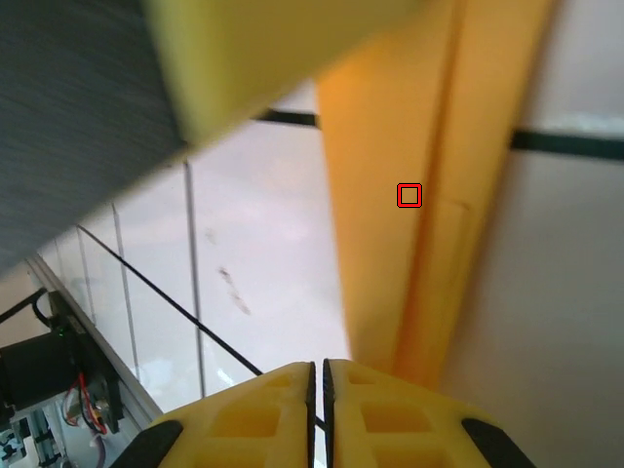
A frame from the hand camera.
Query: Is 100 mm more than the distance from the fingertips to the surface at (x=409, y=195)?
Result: yes
